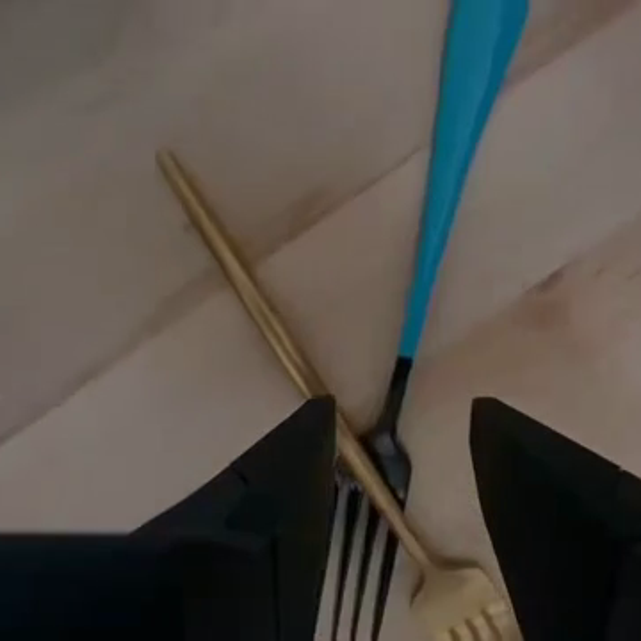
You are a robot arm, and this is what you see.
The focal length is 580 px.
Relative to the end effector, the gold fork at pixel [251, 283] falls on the left.
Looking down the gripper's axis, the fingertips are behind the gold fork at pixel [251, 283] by 4.8 centimeters.
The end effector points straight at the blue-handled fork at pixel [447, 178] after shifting 1.3 centimeters right and 4.0 centimeters up.
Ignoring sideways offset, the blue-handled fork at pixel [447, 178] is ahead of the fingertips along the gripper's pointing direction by 5.5 centimeters.
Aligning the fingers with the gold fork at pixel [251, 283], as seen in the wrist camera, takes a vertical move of 1.4 centimeters up.
